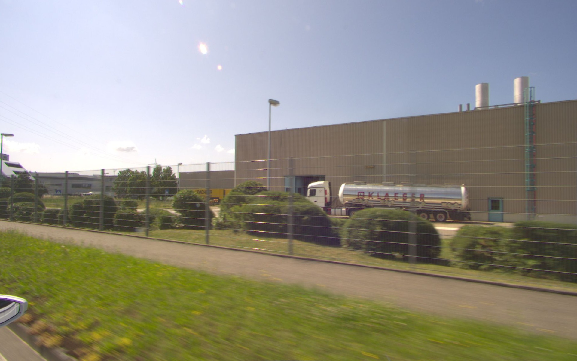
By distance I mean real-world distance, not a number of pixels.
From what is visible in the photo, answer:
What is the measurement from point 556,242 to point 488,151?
2537 centimetres

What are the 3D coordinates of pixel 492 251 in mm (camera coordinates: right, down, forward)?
(5004, 1536, 7260)

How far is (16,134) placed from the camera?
2967 cm

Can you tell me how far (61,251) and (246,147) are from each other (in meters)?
35.0

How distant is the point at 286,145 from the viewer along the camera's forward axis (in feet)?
124

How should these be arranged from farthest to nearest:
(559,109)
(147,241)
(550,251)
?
(559,109) > (147,241) > (550,251)

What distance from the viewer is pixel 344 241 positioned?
9310 millimetres

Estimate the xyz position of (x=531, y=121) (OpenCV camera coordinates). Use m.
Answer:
(21.61, -5.54, 26.31)

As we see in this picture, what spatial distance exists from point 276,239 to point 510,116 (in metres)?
28.2

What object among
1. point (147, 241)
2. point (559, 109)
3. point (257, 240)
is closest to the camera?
point (147, 241)

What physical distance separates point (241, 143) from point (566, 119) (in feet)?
112

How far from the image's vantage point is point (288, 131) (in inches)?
1482

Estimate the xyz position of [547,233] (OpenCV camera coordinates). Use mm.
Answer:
(5619, 1003, 6423)

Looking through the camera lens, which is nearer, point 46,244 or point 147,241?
point 46,244

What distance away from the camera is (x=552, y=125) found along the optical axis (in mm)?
25739

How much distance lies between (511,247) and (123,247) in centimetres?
939

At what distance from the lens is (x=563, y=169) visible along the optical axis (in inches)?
997

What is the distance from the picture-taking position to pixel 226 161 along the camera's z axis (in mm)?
7429

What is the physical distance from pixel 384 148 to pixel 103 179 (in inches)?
1098

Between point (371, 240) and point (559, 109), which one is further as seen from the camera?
point (559, 109)

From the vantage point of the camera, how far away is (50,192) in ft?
40.1

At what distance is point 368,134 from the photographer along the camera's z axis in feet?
108

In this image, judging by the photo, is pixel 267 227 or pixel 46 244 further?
pixel 267 227
